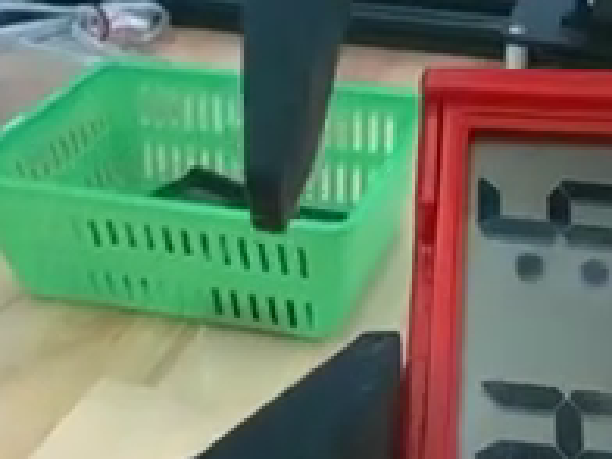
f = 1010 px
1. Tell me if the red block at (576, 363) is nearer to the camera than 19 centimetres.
yes
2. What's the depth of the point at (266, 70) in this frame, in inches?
4.8 inches
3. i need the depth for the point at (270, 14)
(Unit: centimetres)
12.4 centimetres
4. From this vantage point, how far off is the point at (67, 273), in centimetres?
39.0 centimetres
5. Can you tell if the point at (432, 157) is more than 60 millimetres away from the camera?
yes
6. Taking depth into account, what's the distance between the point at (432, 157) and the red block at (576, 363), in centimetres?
3.0 centimetres
